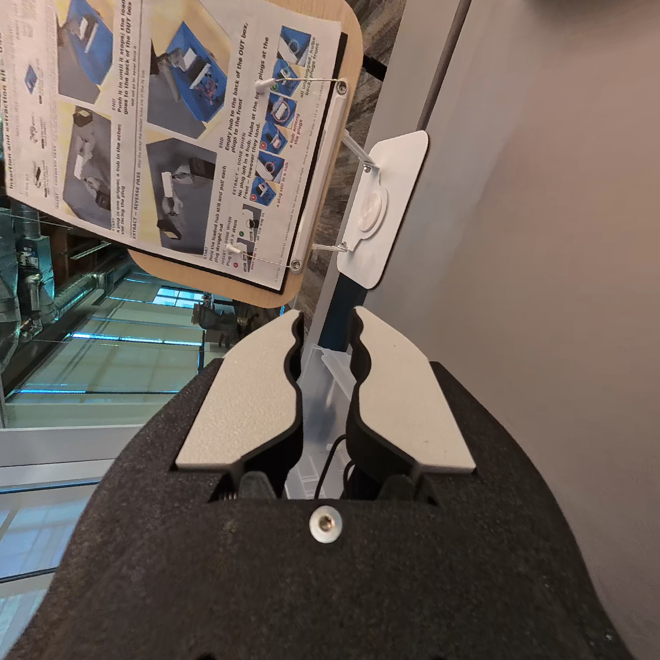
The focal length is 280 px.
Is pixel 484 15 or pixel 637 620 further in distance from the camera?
pixel 484 15

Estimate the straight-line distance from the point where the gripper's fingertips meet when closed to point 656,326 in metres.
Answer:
0.201

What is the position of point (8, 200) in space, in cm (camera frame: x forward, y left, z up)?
(295.8, 343.1, 138.6)

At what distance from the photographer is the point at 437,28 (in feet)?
1.234

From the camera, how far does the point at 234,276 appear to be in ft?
1.236

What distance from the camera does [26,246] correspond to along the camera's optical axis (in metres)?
3.174

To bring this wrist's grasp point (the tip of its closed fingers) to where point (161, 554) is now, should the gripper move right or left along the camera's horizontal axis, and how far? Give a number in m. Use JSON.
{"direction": "left", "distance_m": 0.026}

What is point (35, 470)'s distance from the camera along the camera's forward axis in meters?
2.528

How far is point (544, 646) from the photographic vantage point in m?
0.038

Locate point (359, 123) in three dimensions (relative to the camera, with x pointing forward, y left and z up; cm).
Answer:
(213.2, -22.4, 159.2)

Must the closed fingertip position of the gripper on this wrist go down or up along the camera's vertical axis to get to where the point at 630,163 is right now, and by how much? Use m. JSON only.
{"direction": "up", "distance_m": 0.104}

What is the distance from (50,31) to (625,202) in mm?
575

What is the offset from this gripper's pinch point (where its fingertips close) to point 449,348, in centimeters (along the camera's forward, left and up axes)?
(15.6, -13.1, -2.8)

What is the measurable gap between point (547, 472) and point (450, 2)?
55.5cm

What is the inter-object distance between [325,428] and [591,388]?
1.319 feet

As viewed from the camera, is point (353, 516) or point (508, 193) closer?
point (353, 516)

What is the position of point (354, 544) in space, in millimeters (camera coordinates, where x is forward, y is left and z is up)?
(47, -4, -36)

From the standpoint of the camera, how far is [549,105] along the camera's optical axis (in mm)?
237

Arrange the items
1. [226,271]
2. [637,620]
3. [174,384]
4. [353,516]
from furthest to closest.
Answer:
[174,384], [226,271], [637,620], [353,516]

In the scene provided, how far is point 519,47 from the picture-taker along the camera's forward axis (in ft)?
0.879

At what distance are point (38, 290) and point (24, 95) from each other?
4275 millimetres

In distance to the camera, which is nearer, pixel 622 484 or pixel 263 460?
pixel 263 460

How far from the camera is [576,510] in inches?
7.55

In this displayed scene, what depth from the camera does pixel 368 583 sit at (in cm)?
4.3

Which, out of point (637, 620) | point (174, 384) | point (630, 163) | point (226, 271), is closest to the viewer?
point (637, 620)

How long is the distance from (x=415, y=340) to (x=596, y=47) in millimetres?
283

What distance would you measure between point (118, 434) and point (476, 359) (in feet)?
11.437
